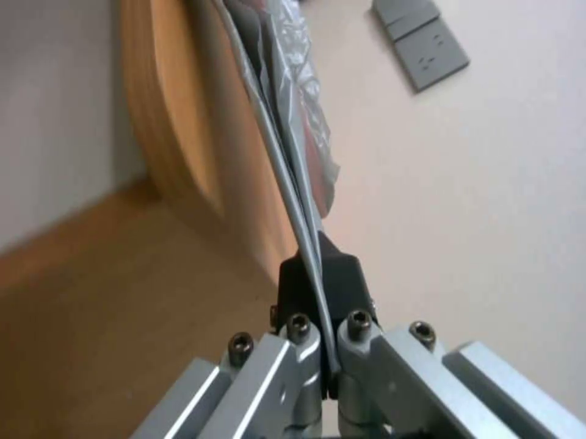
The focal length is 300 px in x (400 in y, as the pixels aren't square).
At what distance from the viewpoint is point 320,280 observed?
0.108 meters

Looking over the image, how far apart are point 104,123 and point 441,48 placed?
0.522 m

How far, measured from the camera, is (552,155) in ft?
1.299

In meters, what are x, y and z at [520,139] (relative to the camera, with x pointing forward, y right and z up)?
(0.412, 0.320, 0.085)

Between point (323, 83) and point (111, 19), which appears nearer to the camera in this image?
point (111, 19)

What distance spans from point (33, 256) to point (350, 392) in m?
0.118

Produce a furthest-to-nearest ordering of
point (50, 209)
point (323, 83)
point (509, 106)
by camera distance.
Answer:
point (323, 83) → point (509, 106) → point (50, 209)

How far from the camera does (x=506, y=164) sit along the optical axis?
16.01 inches

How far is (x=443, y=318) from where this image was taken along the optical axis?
0.368 meters

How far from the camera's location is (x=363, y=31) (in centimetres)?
53.4

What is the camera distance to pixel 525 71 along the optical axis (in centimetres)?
44.1

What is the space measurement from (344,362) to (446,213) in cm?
37.3

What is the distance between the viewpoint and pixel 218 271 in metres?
0.147

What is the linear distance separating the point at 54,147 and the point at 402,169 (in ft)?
1.363

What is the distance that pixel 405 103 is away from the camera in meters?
0.472

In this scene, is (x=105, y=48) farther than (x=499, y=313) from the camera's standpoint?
No

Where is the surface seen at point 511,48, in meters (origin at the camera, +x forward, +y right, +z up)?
(0.458, 0.340, 0.202)

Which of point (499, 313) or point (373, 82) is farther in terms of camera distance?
point (373, 82)

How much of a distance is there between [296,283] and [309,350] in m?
0.026

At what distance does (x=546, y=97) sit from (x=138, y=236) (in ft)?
1.780

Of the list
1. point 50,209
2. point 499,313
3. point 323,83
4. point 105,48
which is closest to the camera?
point 50,209

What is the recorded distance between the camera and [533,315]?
13.66 inches

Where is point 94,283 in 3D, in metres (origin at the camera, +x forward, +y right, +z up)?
(0.125, -0.085, -0.020)
